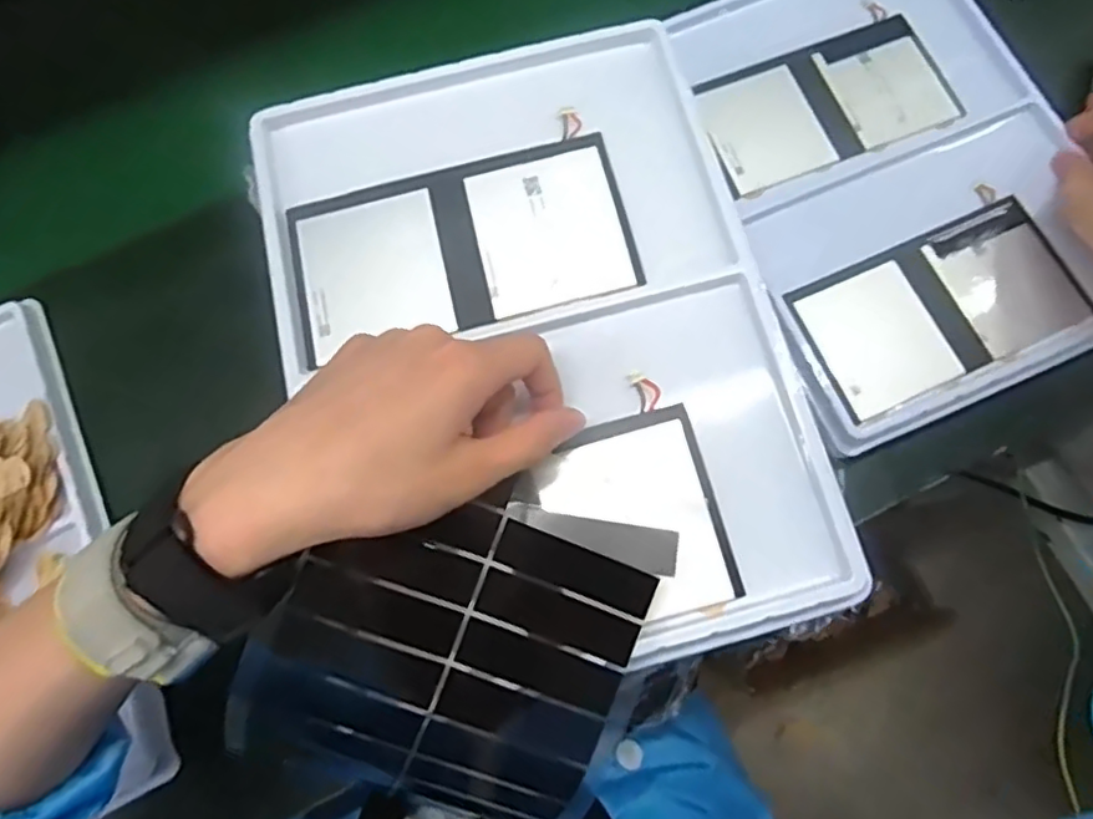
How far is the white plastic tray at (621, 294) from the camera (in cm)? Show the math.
Edges: (429, 69), (646, 669)
True size: about 32.2 cm
Size in the image = sqrt((646 - 429)^2 + (669 - 69)^2) = 638 px
Focal length: about 730 px
Distance from the camera = focal length * true size / size in the image = 730 * 32.2 / 638 = 36.8 cm
